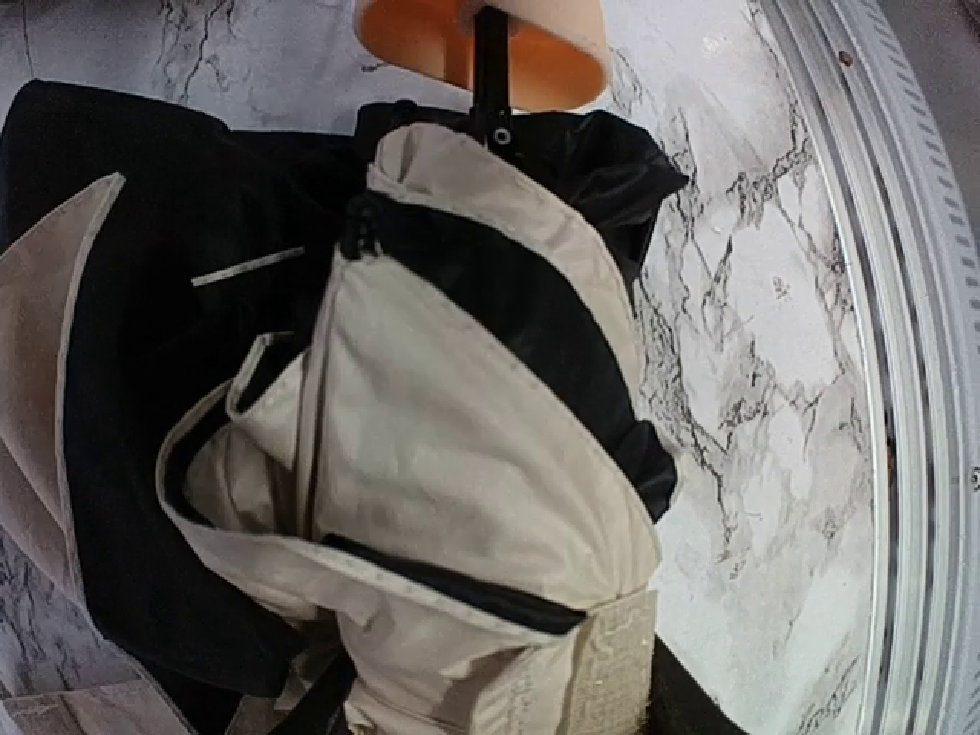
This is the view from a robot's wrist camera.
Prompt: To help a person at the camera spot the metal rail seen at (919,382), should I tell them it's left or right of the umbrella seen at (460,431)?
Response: Right

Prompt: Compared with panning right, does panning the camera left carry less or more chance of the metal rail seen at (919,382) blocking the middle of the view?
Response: Less

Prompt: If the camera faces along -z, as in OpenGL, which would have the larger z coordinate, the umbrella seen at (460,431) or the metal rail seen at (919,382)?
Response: The umbrella

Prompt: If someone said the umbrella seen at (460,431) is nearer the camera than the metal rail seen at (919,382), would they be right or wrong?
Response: Right

